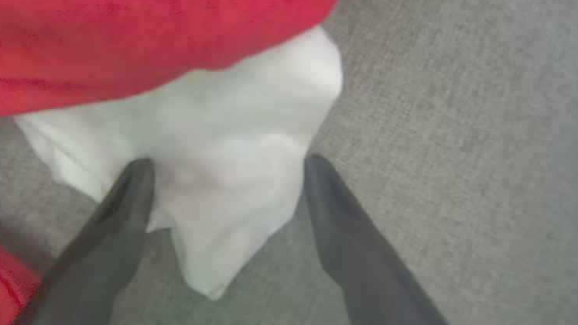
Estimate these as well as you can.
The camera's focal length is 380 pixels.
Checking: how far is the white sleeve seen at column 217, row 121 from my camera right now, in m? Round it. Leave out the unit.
0.09
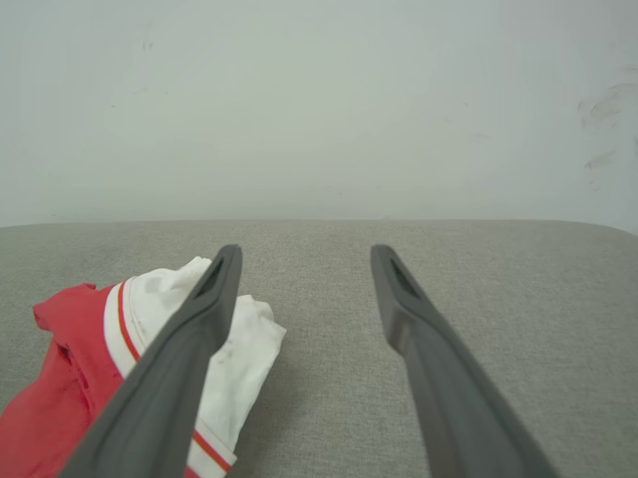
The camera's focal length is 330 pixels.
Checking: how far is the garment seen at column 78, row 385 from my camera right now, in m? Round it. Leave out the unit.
0.19
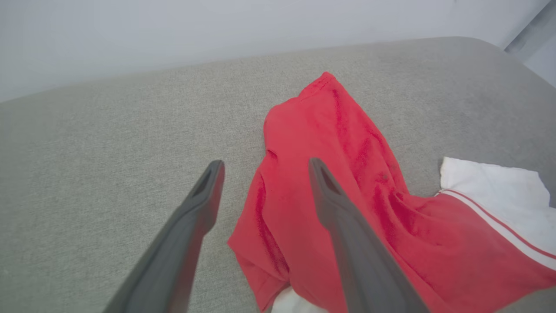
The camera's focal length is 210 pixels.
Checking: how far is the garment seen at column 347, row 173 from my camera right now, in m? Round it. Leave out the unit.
0.21
